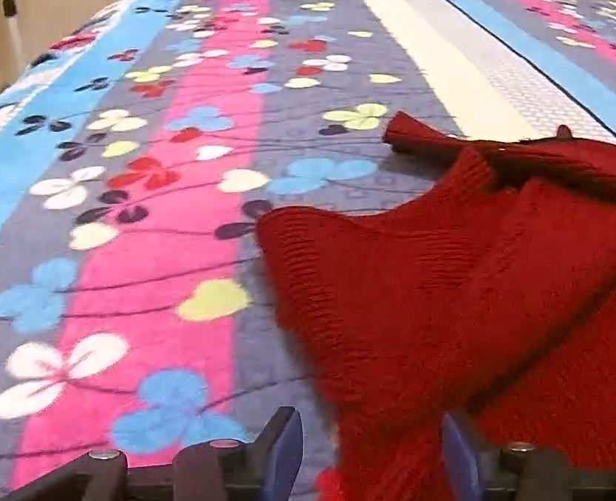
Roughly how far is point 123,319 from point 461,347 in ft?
0.66

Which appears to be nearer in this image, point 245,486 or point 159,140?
point 245,486

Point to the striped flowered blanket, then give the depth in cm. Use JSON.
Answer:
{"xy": [111, 267], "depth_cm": 36.9}

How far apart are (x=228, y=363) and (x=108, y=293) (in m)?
0.11

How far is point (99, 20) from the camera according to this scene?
1021mm

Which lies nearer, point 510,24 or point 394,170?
point 394,170

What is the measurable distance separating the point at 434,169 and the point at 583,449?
299mm

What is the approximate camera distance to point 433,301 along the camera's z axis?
0.29 metres

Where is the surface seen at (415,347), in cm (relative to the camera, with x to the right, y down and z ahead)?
(5.2, 4.8, 26.4)

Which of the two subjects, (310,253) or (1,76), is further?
(1,76)

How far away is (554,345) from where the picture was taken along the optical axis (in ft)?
0.94

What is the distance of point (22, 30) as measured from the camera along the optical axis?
172.5cm

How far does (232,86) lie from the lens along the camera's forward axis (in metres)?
0.66

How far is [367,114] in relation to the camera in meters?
0.58

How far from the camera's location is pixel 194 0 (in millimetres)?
1127

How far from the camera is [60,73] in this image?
73.4 centimetres

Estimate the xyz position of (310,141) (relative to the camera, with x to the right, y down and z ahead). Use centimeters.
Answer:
(0.1, -10.5, 52.6)

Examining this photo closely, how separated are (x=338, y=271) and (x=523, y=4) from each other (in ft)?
4.05
